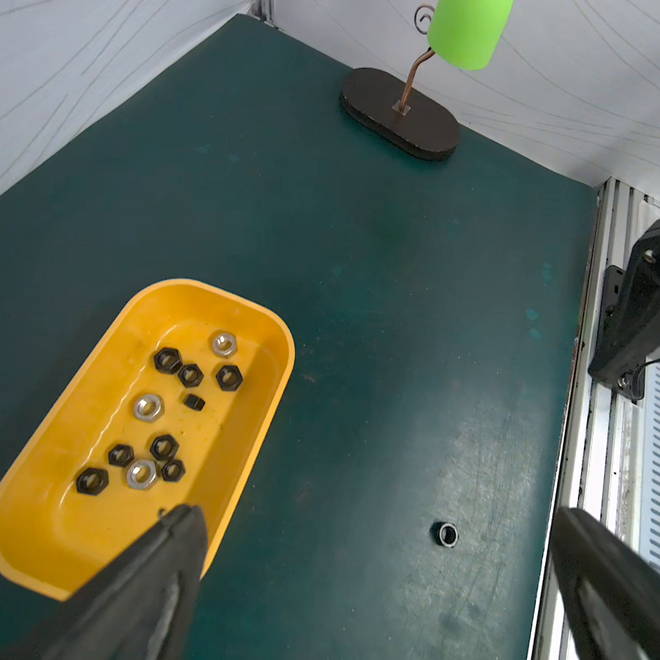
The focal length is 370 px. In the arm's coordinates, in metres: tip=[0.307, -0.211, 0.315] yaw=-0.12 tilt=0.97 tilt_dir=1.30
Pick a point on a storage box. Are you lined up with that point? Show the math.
Storage box: at (85, 411)
Where the gripper would land if it went straight down: (313, 526)
Error right in the picture ≈ -0.208 m
Error up in the picture ≈ 0.085 m
Picture right, in the arm's axes = (cos(yaw), sin(yaw)) = (cos(-0.12), sin(-0.12)) = (0.993, -0.120)
Picture up, in the arm's axes = (-sin(yaw), cos(yaw)) = (0.120, 0.993)
Move = error right * picture right + error up * picture up = -0.208 * (0.993, -0.120) + 0.085 * (0.120, 0.993) = (-0.196, 0.109) m
Goal = tip + move = (0.307, -0.211) + (-0.196, 0.109) = (0.111, -0.102) m
Distance to move = sqrt((-0.196)^2 + 0.109^2) = 0.224 m
Lined up (within 0.02 m)? 0.224 >= 0.02, so no
